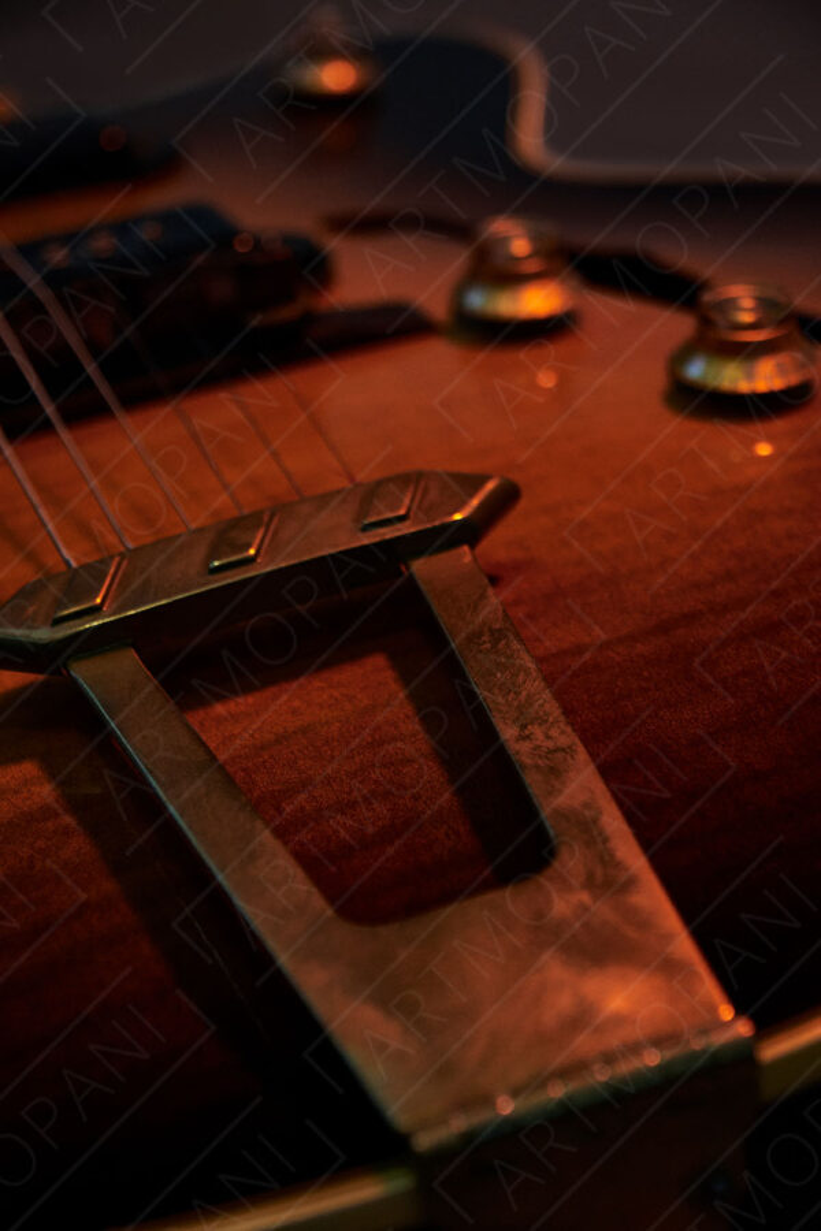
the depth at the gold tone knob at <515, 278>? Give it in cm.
35.9
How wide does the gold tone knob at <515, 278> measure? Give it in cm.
2.5
